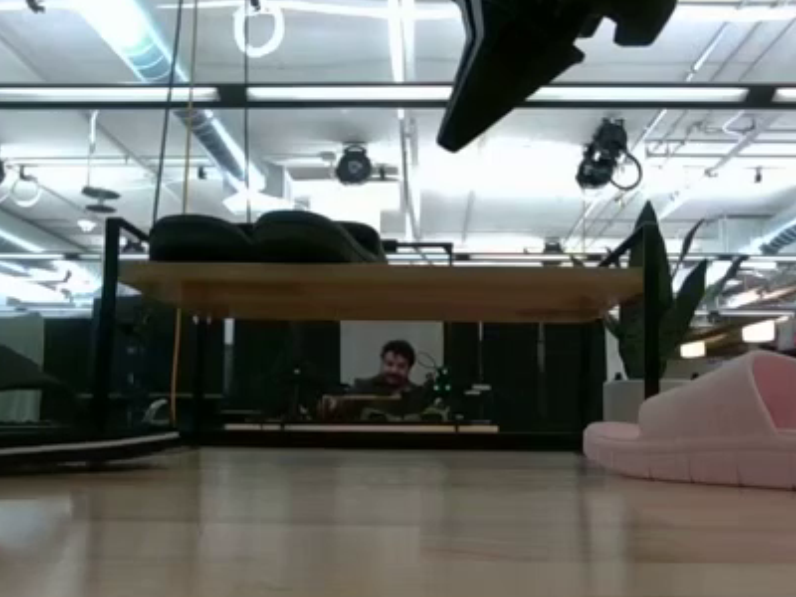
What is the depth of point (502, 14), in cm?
29.8
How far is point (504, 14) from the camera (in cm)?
29.8
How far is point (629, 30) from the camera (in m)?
0.263
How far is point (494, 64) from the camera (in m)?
0.315
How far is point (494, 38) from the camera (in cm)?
30.5
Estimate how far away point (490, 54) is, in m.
0.310
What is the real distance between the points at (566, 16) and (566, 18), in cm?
0.4
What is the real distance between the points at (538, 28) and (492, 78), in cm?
3.4
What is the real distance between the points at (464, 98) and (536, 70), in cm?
3.7
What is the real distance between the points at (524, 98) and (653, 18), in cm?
8.7
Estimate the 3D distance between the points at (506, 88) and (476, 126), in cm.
2.3
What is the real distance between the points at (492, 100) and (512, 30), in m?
0.032
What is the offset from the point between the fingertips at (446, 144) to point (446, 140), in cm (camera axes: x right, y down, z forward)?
0.0, 0.0, -0.6
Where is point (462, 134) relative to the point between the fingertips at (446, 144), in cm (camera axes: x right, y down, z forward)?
0.8, -0.3, -0.8
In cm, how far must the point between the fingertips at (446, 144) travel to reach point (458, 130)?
1.2
